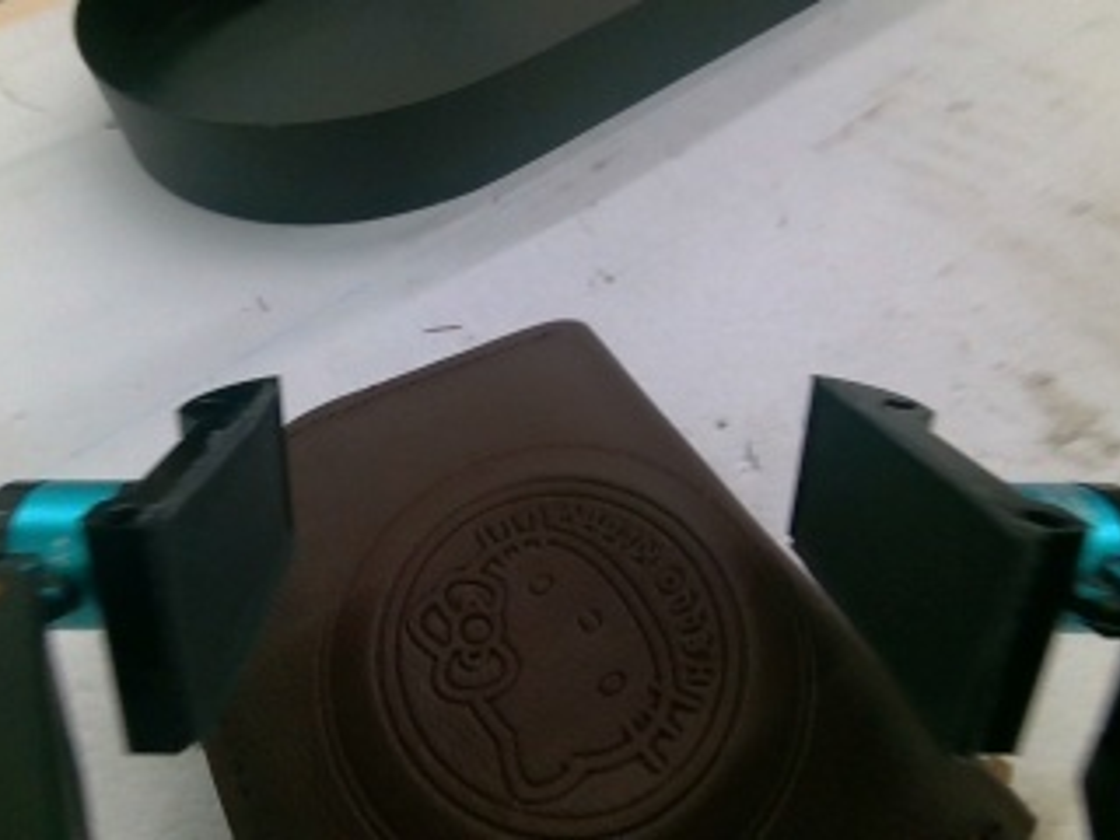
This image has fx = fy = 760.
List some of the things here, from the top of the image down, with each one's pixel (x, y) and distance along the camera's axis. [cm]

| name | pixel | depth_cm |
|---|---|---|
| black oval tray | [267, 110] | 22.7 |
| dark brown leather wallet | [516, 600] | 11.7 |

